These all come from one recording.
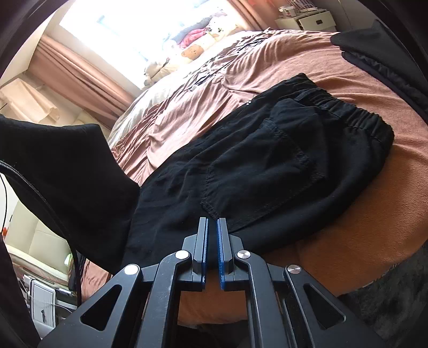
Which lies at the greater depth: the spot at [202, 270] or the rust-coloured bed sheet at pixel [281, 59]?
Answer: Of the spot at [202, 270] and the rust-coloured bed sheet at pixel [281, 59], the more remote from the camera is the rust-coloured bed sheet at pixel [281, 59].
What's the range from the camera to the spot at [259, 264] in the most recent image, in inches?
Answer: From the lens, the spot at [259, 264] in the most recent image is about 2.8 inches away.
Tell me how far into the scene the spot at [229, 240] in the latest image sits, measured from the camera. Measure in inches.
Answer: Relative to the camera, the spot at [229, 240] in the latest image sits at a depth of 3.6 inches.
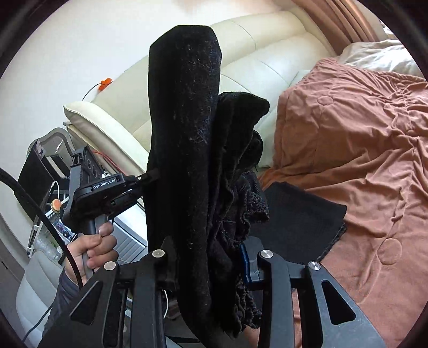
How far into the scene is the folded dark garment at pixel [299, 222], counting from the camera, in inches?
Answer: In camera coordinates, the folded dark garment at pixel [299, 222] has a depth of 9.9 inches.
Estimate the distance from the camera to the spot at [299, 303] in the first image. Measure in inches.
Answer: The range from the camera to the spot at [299, 303] in the first image is 1.8 inches.
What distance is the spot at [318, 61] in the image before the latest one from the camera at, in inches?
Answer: The z-distance from the camera to the spot at [318, 61] in the image before the latest one is 10.1 inches.
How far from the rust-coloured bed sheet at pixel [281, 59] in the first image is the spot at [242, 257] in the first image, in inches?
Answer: The Euclidean distance from the spot at [242, 257] in the first image to the rust-coloured bed sheet at pixel [281, 59] in the first image measures 20.3 inches.
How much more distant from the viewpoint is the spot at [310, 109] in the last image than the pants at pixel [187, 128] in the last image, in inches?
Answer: Along the optical axis, the spot at [310, 109] in the last image is offset behind the pants at pixel [187, 128] in the last image by 9.5 inches.
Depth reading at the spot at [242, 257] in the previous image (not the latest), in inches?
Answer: Measured from the camera, the spot at [242, 257] in the previous image (not the latest) is 3.0 inches away.
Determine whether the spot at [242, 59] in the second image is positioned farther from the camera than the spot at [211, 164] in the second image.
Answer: Yes.
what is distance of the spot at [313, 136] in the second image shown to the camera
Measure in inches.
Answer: The z-distance from the camera to the spot at [313, 136] in the second image shown is 11.5 inches.
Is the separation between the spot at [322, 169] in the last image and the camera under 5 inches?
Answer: No.
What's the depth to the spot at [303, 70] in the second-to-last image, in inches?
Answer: The depth of the spot at [303, 70] in the second-to-last image is 10.8 inches.
